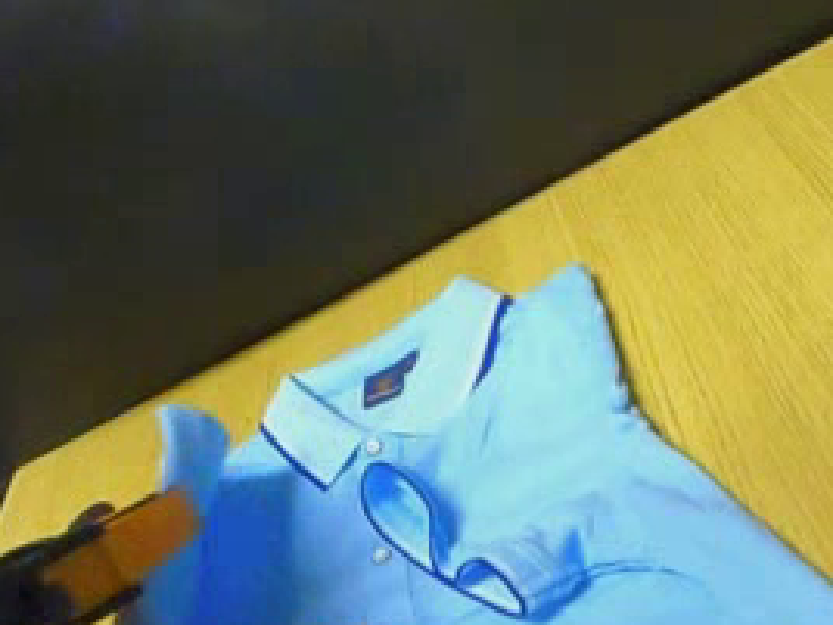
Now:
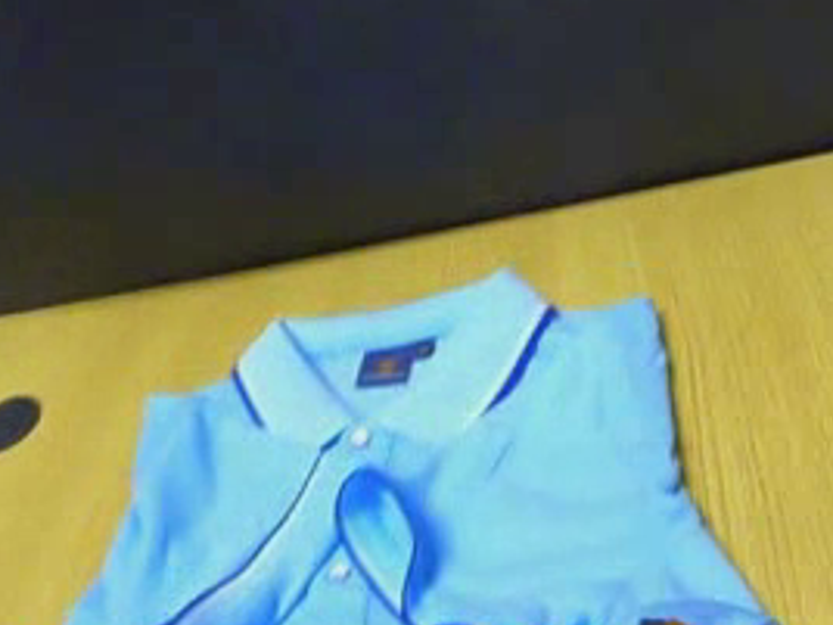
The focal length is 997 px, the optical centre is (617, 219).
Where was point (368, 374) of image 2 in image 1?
[370, 396]
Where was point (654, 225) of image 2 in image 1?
[578, 203]
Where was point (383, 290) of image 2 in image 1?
[368, 325]
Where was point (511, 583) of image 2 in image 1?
[514, 521]
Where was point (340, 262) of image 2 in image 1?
[328, 314]
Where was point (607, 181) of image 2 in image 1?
[531, 179]
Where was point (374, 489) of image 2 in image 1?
[389, 480]
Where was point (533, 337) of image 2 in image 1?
[494, 325]
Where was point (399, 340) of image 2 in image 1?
[388, 361]
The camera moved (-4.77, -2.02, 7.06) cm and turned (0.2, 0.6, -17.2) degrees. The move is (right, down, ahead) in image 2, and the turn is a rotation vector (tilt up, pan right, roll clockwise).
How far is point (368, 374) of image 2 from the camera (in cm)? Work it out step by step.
In image 1: (370, 396)
Lens distortion: too large to triangulate
Depth by eye: about 50.3 cm
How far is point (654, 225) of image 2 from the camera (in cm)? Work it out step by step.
In image 1: (578, 203)
Lens distortion: small
With the camera's turn undone = (578, 203) rotated by (-0.2, -0.6, 17.2) degrees = (574, 194)
Disparity in x = 574 - 654 = -80 px
Pixels from centre = 574 - 617 = -43 px
Depth = (focal length * move right - pixels from centre * move ahead) / disparity = (997 * (-4.77) - (-43) * 7.06) / (-80) = (-4755.69 - (-303.58)) / (-80) = -4452.11 / (-80) = 55.7 cm
